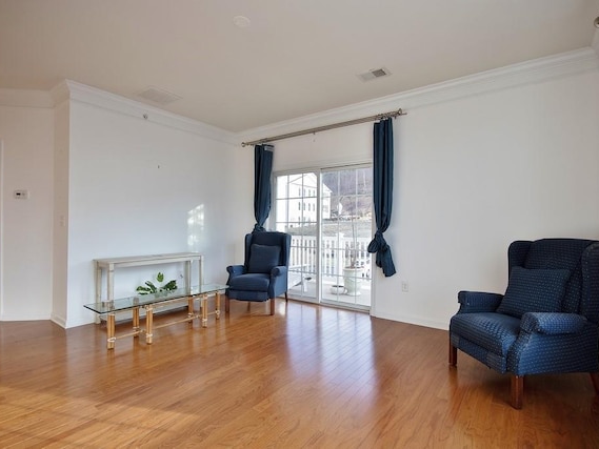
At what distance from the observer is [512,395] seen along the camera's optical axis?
211 centimetres

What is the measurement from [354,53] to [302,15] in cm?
72

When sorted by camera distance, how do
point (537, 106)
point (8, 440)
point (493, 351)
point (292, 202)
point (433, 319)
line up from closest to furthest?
point (8, 440) → point (493, 351) → point (537, 106) → point (433, 319) → point (292, 202)

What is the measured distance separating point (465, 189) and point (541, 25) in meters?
1.54

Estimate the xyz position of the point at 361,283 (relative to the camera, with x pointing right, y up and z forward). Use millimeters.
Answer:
(854, -807, 4483)

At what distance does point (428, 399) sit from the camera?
7.22 feet

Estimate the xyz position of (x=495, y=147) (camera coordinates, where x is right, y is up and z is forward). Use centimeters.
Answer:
(202, 79, 334)

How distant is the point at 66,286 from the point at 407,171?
165 inches

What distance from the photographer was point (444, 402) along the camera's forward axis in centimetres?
216

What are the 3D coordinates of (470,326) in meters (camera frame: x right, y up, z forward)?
(1.27, -0.76, 2.41)

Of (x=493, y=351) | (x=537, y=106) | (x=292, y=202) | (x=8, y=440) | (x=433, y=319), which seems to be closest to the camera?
(x=8, y=440)

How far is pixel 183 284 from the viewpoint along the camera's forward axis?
4.92 meters

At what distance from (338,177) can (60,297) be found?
377 cm

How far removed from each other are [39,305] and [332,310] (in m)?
3.65

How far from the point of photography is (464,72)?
11.0 feet

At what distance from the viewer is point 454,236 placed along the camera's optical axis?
3.59 m

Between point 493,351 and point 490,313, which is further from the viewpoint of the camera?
point 490,313

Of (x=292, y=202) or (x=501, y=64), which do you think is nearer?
(x=501, y=64)

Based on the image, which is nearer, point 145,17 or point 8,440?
point 8,440

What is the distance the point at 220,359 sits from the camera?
2.89 meters

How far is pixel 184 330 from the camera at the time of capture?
145 inches

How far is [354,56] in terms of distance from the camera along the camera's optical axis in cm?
309

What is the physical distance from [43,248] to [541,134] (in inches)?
223
